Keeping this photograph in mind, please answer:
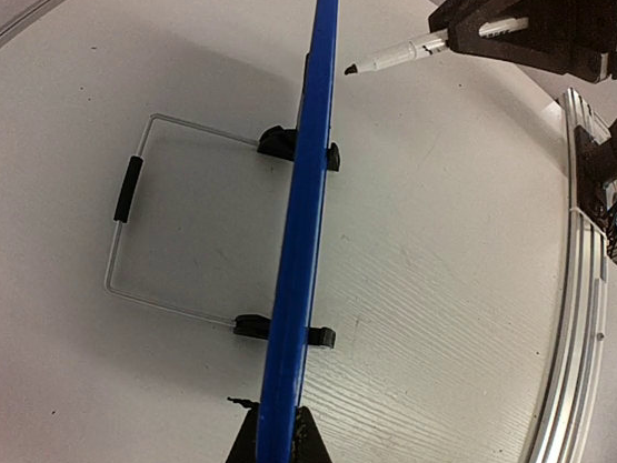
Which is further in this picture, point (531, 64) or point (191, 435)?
point (191, 435)

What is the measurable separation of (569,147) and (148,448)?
2.312 feet

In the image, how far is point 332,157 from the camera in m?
0.334

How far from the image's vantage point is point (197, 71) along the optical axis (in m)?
0.341

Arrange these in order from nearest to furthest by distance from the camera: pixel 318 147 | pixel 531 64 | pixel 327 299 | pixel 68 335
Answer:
pixel 318 147 → pixel 531 64 → pixel 68 335 → pixel 327 299

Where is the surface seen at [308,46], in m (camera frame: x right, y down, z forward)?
(0.002, -0.216, 0.405)

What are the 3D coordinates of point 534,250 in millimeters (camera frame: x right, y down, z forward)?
(275, 23, 406)

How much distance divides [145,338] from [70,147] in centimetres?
17.4

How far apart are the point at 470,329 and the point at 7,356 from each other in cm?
39.4

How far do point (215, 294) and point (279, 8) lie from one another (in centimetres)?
36.2

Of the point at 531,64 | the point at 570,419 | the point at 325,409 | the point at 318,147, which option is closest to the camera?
the point at 318,147

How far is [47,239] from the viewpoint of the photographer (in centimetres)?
24.0

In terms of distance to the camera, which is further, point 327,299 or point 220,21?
point 220,21

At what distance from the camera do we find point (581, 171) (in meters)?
0.490

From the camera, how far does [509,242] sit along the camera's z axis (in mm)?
395

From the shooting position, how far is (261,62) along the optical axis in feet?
1.219

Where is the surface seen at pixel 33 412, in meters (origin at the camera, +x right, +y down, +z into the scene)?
(-0.189, 0.128, 0.193)

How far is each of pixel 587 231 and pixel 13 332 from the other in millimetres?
670

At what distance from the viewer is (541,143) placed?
1.649 feet

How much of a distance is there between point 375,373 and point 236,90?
287mm

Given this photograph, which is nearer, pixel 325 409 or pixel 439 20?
pixel 439 20

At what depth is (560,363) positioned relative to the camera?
13.85 inches

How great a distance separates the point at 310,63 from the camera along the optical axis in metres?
0.088
